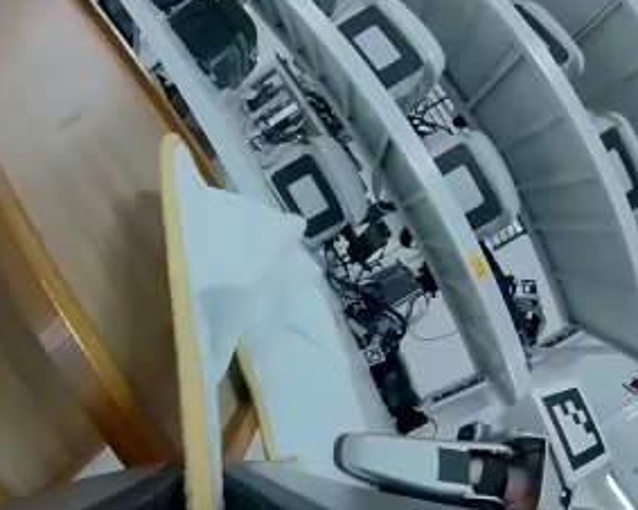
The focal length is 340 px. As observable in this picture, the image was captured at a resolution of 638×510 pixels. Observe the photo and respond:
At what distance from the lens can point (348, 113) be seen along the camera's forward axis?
136.7 cm

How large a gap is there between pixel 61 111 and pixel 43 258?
0.160 meters

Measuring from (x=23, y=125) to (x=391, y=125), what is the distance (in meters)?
0.794

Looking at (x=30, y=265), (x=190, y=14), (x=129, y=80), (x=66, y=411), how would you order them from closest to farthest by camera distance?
(x=30, y=265), (x=66, y=411), (x=129, y=80), (x=190, y=14)

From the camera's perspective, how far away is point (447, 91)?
1.378 m

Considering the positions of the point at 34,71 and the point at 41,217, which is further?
the point at 34,71

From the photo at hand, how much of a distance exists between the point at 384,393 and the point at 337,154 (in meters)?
0.809

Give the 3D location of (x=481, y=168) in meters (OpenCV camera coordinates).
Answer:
(0.464, -0.245, 0.999)

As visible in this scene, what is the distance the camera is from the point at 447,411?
137.3 centimetres

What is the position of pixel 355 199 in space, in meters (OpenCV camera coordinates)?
(0.110, -0.166, 1.077)

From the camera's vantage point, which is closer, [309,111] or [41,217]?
[41,217]

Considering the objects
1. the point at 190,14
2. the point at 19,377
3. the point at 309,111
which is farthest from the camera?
the point at 309,111

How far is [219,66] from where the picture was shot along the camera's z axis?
1.182m

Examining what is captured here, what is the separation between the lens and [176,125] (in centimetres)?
37.1

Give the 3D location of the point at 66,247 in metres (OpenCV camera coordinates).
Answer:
(-0.123, -0.007, 0.138)

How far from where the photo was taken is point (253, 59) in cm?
128.3

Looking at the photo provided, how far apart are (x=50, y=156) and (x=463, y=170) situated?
103.0 cm

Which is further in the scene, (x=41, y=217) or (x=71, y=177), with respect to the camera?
(x=71, y=177)

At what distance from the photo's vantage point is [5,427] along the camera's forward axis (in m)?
0.193

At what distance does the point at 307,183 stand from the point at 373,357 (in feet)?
1.957

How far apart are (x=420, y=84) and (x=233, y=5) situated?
29.07 inches

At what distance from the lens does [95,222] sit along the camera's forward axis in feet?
0.558

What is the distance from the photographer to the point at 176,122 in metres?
0.372
